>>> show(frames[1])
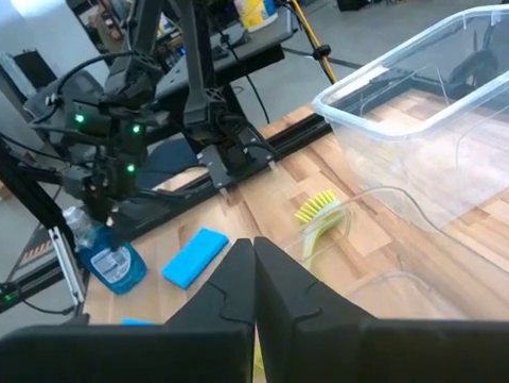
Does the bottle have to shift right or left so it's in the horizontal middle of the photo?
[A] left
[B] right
B
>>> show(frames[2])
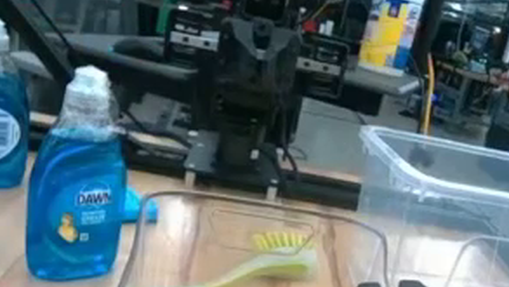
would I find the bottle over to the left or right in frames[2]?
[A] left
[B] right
A
